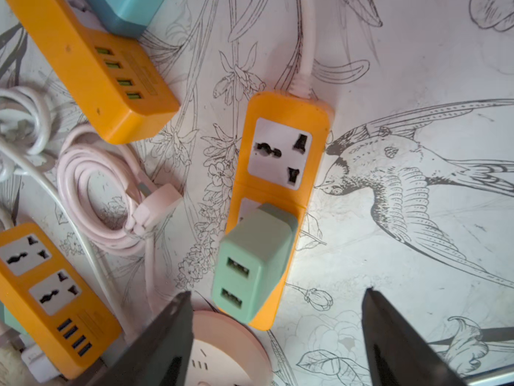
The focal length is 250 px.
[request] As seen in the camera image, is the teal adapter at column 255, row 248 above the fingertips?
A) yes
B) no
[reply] A
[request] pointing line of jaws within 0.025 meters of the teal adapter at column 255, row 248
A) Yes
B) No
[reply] A
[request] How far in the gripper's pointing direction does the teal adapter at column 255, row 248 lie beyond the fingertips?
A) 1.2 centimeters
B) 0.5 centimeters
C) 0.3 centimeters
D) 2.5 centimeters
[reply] D
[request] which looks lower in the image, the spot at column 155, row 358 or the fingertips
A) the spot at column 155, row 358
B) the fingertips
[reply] A
